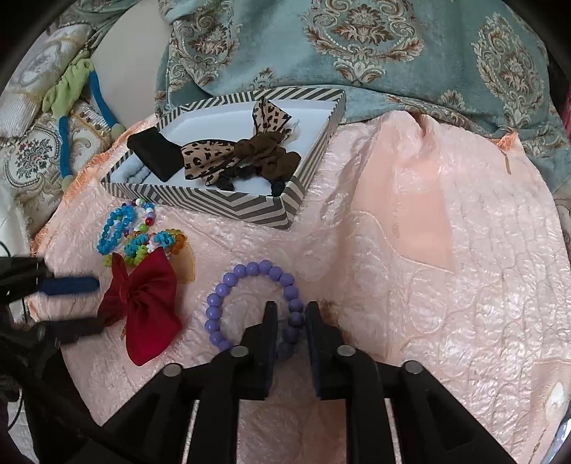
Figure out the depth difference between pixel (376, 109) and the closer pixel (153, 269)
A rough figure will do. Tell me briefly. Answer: My estimate is 4 in.
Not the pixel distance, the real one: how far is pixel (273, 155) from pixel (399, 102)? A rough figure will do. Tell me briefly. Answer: About 9 in apart.
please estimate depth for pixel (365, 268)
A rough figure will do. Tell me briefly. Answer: It's roughly 4 in from the lens.
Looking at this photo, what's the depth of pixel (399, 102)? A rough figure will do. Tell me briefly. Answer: Looks like 9 in.
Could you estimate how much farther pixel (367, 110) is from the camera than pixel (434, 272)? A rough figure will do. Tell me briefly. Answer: Pixel (367, 110) is 4 in farther back.
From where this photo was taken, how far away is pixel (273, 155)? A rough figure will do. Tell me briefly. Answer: Maybe 7 in.
